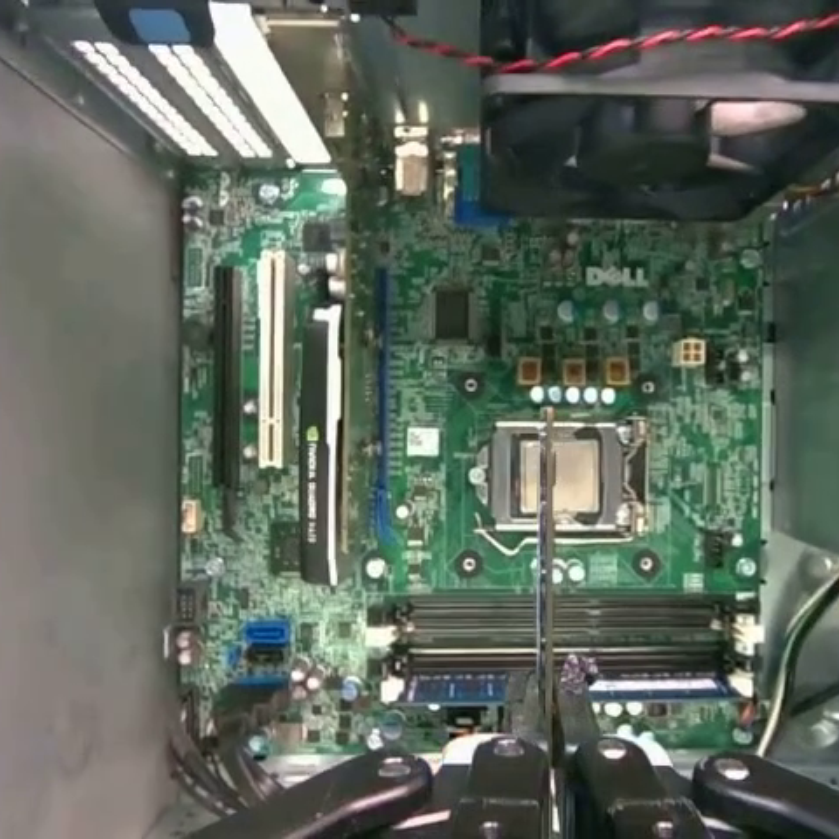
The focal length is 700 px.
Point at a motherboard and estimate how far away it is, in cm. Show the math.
Position in the image: (387, 332)
Endpoints: (182, 441), (761, 461)
Apparent span = √((761 − 182)² + (461 − 441)²) = 579 px
Actual span ≈ 24.4 cm
Depth = focal length × actual span ÷ apparent span = 700 × 24.4 ÷ 579 = 29.5 cm
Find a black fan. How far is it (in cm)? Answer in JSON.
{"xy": [682, 131], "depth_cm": 18.1}
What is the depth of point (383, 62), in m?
0.203
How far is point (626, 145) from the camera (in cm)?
18.4
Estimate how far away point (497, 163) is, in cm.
20.9
